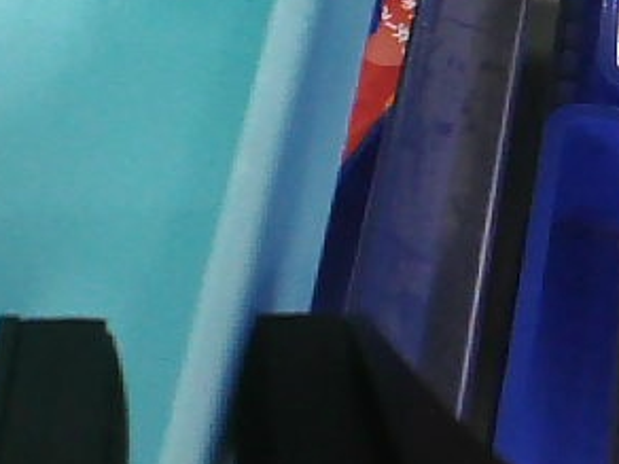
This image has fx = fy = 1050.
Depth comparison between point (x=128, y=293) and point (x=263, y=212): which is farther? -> point (x=128, y=293)
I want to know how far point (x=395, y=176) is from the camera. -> 34.3 centimetres
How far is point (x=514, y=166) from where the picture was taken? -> 36.0 centimetres
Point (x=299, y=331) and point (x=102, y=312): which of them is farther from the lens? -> point (x=102, y=312)
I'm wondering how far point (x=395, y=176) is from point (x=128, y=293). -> 13.2 centimetres
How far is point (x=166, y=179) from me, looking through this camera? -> 23.0 centimetres
